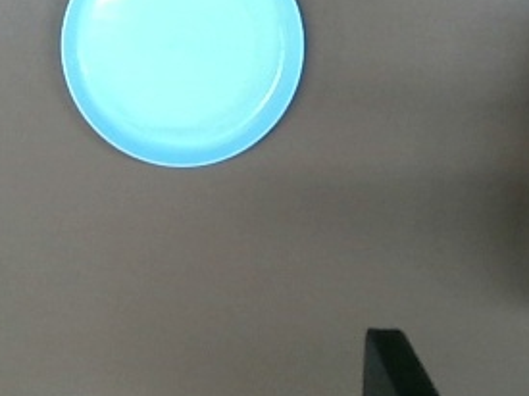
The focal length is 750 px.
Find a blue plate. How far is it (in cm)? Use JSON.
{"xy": [185, 45], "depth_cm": 58.5}
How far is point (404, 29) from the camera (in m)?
0.59
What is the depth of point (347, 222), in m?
0.60
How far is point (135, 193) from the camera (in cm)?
60.1
